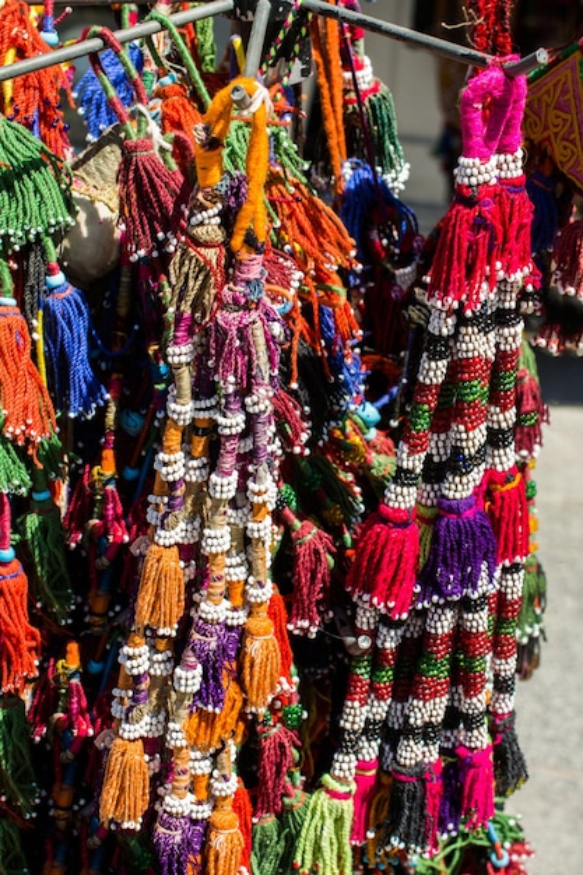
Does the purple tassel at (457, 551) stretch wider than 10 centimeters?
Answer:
no
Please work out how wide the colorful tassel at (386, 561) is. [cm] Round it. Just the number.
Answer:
4
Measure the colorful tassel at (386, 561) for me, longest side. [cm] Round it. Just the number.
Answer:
7
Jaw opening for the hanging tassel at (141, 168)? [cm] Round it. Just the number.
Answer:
3
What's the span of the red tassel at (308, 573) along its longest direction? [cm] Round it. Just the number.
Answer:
8
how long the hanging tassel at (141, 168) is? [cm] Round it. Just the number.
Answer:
13
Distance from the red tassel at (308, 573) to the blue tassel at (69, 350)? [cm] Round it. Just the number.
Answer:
22
